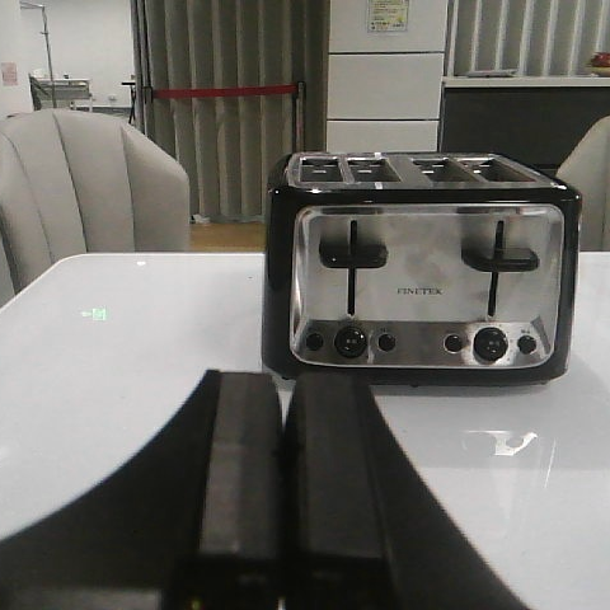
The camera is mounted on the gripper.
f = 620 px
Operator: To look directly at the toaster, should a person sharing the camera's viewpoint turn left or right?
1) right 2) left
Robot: 1) right
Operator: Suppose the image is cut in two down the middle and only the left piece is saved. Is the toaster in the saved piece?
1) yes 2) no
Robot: 2) no
